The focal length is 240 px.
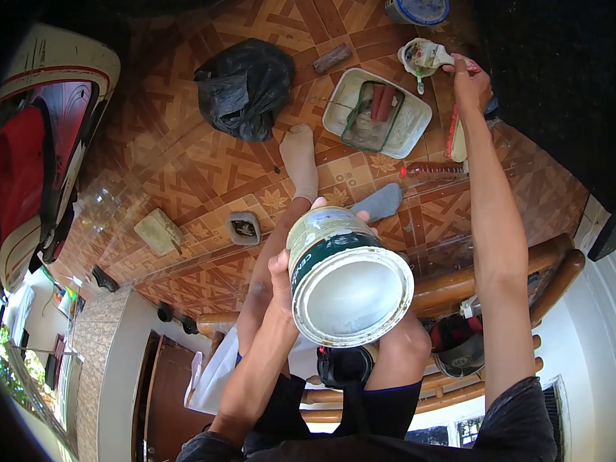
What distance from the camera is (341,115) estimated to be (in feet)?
1.96

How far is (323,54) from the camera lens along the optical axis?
475 millimetres

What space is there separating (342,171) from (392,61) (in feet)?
1.23

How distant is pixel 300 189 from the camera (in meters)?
0.69

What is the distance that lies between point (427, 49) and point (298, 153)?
17.27 inches

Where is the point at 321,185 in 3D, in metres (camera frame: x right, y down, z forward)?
(0.043, -0.150, 0.767)

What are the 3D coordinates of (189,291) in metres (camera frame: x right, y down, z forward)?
(-0.696, 0.349, 1.229)

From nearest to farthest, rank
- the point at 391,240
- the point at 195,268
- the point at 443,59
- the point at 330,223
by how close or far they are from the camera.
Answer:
the point at 330,223 < the point at 443,59 < the point at 391,240 < the point at 195,268

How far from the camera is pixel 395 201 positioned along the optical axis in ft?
2.39

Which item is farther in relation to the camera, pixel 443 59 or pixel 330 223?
pixel 443 59

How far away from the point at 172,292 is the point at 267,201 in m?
0.96

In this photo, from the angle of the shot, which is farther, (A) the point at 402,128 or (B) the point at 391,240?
(B) the point at 391,240

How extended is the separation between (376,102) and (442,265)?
2.721ft

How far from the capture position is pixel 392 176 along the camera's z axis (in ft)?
2.38

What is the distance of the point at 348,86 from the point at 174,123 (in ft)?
1.77

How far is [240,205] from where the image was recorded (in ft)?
2.76

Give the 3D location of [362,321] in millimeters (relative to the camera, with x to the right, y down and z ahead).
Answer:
(58, 101, 245)

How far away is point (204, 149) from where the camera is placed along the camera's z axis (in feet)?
2.25

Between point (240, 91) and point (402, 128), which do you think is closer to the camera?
point (240, 91)

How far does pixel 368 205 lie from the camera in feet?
2.38

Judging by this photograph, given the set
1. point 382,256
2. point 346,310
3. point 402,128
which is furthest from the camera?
point 402,128

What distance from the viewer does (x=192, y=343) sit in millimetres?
1539

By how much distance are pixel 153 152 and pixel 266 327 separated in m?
0.73
